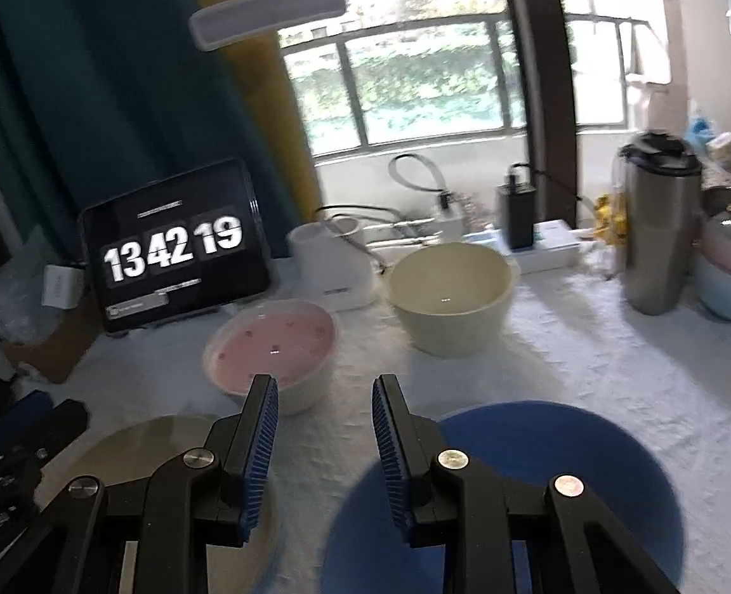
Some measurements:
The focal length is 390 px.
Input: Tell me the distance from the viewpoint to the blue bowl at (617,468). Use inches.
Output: I'd say 6.1 inches.
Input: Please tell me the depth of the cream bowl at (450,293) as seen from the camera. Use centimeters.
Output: Depth: 38.9 centimeters.
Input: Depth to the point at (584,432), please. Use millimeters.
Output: Depth: 174 millimeters.
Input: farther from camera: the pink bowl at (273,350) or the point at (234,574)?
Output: The pink bowl at (273,350), I'd say.
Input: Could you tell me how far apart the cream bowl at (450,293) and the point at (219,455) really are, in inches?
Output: I get 13.2 inches.
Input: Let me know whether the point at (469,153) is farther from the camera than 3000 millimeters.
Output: no
